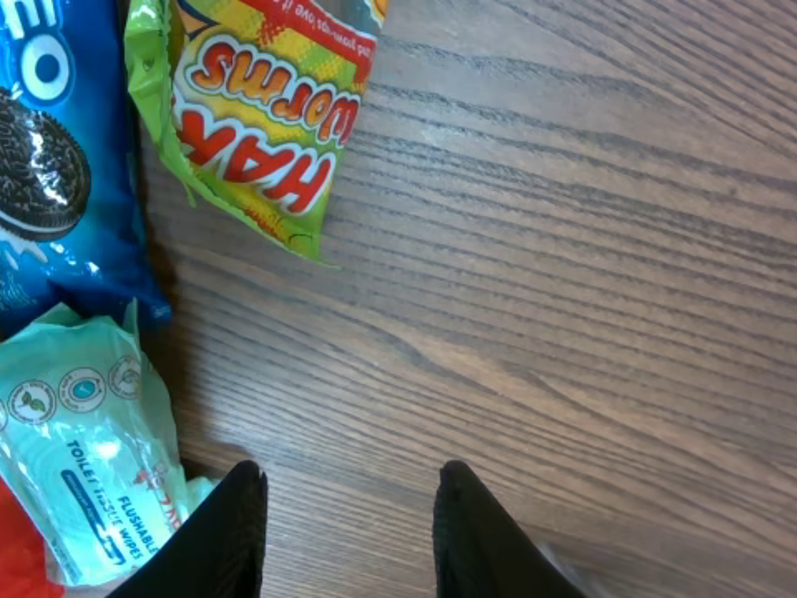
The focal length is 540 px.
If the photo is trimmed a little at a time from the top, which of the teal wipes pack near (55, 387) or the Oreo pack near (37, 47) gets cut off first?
the Oreo pack
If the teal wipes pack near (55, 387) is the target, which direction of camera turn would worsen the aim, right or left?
right
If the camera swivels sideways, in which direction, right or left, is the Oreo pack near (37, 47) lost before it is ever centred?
right
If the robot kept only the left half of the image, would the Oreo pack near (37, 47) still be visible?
yes
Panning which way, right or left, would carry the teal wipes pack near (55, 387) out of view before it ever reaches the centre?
right
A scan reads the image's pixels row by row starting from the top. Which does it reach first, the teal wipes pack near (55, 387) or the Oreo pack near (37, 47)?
the Oreo pack
